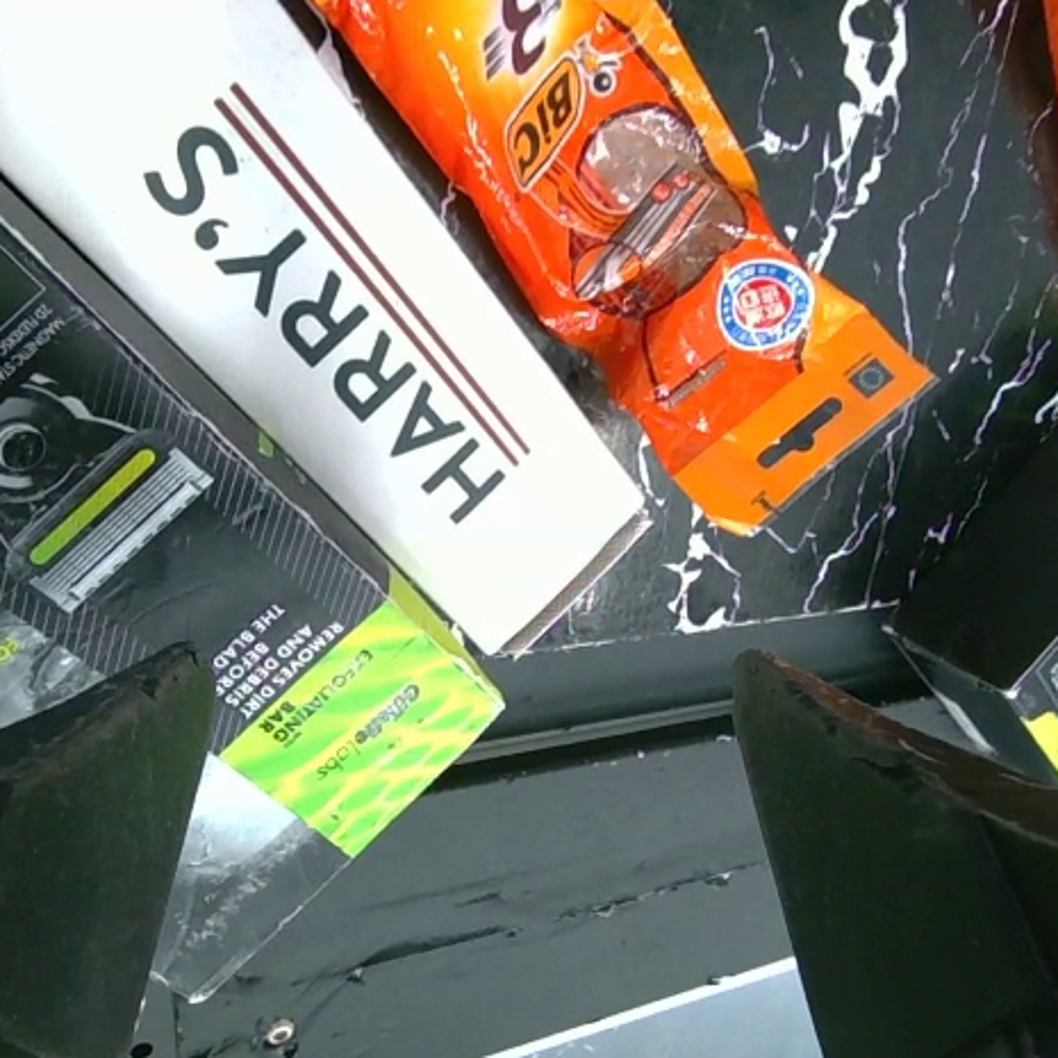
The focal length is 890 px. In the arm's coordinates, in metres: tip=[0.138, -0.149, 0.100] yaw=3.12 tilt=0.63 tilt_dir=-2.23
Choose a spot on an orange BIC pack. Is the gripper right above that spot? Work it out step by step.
Orange BIC pack: pixel (565, 112)
Where the gripper would land: (394, 572)
Error right in the image ≈ 0.055 m
Error up in the image ≈ 0.094 m
Image right, in the arm's axes = (cos(yaw), sin(yaw)) = (cos(3.12), sin(3.12)) = (-1.000, 0.022)
Image up, in the arm's axes = (-sin(yaw), cos(yaw)) = (-0.022, -1.000)
Move = error right × image right + error up × image up = 0.055 × (-1.000, 0.022) + 0.094 × (-0.022, -1.000) = (-0.057, -0.093) m
New position = tip + move = (0.138, -0.149) + (-0.057, -0.093) = (0.081, -0.242) m
Length of the move = √((-0.057)² + (-0.093)²) = 0.109 m
Lined up (within 0.02 m)? 0.109 ≥ 0.02, so no
